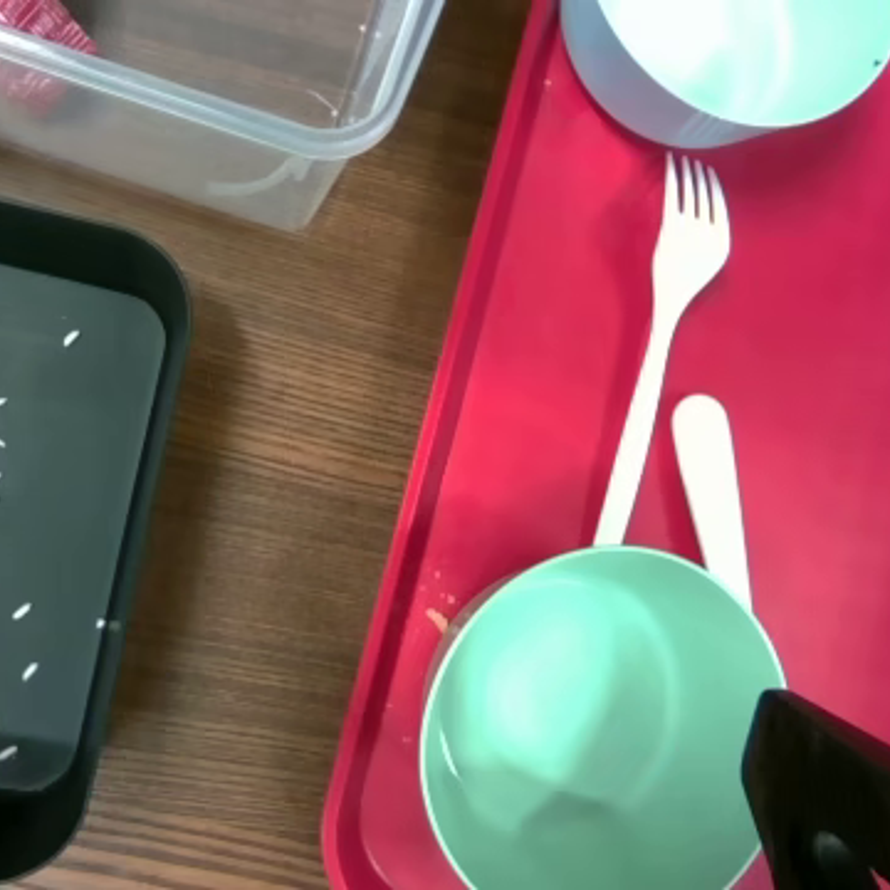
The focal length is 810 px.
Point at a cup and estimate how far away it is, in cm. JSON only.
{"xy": [713, 72], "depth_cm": 30.7}
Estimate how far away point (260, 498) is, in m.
0.28
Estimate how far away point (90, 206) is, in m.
0.27
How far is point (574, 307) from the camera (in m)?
0.30
